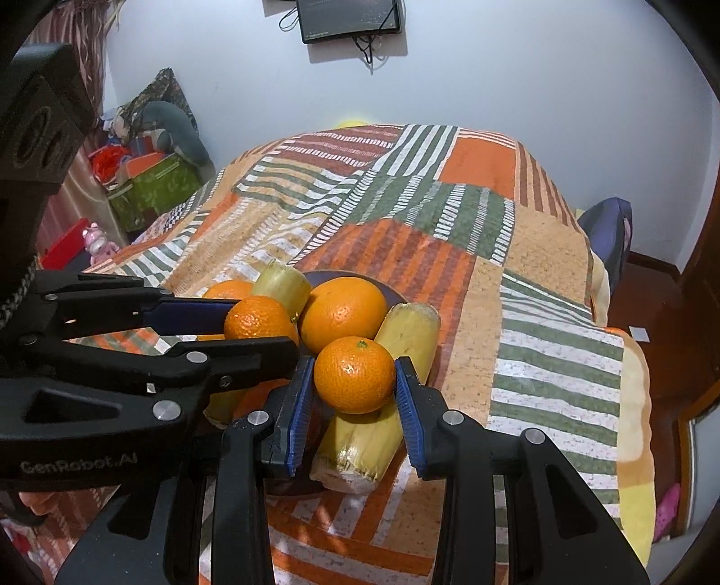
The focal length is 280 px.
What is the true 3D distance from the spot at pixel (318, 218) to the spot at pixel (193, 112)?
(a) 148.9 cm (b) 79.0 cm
a
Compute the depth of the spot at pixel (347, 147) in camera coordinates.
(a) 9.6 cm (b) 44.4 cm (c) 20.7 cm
b
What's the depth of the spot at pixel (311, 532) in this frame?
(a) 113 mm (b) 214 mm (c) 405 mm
a
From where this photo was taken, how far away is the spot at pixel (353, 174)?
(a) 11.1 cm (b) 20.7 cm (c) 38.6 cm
c
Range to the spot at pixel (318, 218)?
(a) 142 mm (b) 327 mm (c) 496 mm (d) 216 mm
b
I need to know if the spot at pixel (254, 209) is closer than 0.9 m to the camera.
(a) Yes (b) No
a
